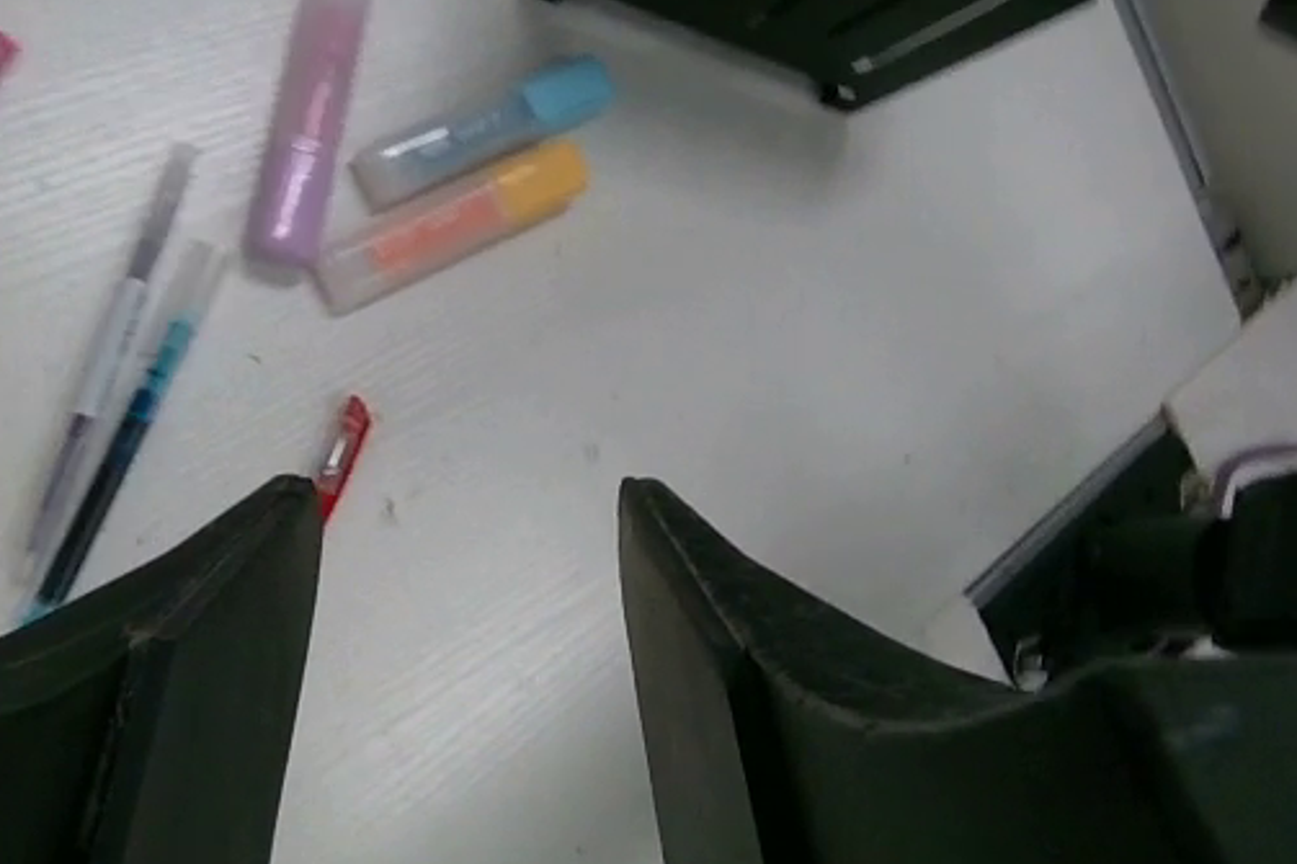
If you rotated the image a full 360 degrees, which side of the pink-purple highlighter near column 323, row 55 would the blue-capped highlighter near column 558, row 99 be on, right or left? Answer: Right
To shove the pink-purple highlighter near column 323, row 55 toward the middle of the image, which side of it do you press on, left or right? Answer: Left
